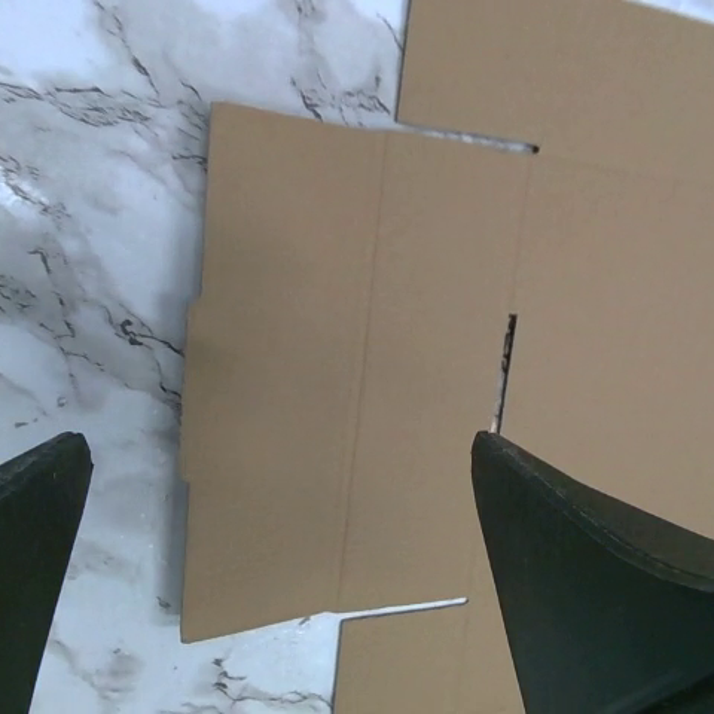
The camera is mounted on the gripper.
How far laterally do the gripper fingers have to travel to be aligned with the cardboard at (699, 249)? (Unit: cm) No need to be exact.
Right by 18 centimetres.
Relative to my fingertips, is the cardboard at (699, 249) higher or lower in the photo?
Higher.
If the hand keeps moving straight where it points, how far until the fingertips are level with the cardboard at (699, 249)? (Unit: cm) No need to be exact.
Around 14 centimetres.
